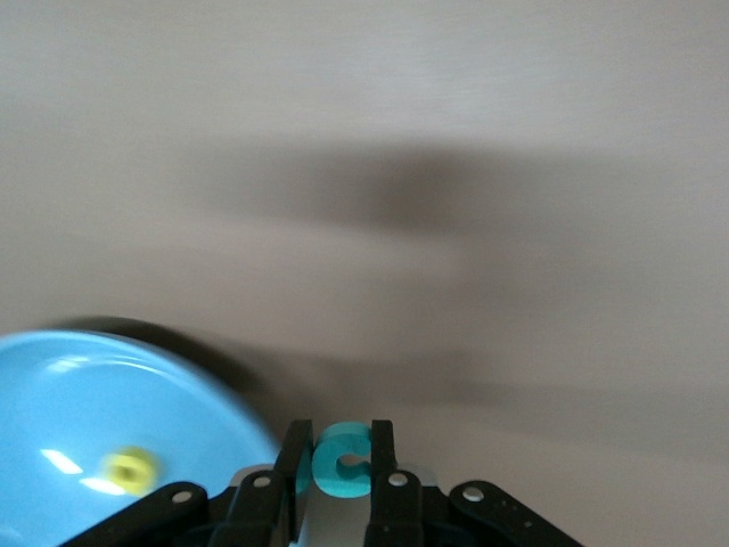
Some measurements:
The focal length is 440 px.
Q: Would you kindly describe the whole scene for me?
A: A black two-fingered gripper reaches in from the bottom of the view, with a teal ring-shaped piece between its fingertips. At the lower left is a shiny blue dish with a small yellow piece in it. The rest of the view is a plain, greyish-beige surface with soft, blurry shadows.
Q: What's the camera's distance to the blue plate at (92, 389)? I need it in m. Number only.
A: 0.228
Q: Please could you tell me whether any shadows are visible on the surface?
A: Yes, there are soft, dark shadows on the surface.
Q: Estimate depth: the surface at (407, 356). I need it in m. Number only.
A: 0.208
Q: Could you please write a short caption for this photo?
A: A robot gripper holds a teal ring beside a blue dish on a plain, pale surface.
